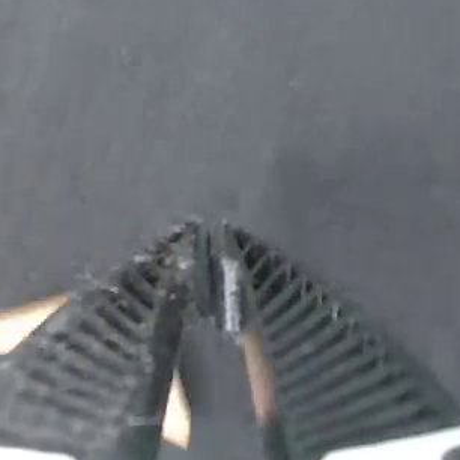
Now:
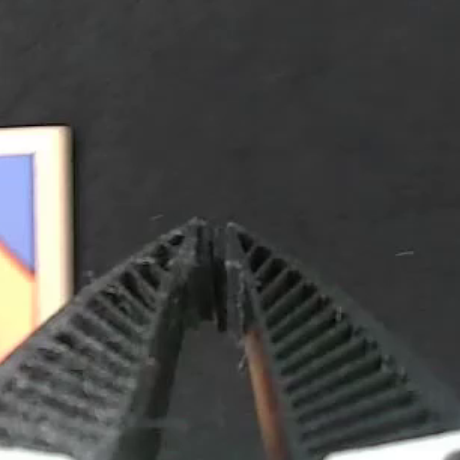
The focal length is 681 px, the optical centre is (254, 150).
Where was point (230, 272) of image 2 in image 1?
on the gripper
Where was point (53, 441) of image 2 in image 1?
on the gripper
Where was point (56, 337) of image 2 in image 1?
on the gripper
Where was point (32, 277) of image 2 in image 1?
out of view
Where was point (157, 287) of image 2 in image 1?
on the gripper
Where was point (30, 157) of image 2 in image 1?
out of view
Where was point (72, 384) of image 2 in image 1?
on the gripper
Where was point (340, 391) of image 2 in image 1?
on the gripper
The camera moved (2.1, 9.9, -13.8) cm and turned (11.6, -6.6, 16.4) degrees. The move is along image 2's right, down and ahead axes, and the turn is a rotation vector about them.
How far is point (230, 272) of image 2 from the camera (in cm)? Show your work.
Same point in image 1: it moves with the camera, so can't triangulate
Depth by eye ~ 11.9 cm
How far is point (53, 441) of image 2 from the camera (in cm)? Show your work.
Same point in image 1: it moves with the camera, so can't triangulate
Depth by eye ~ 8.1 cm
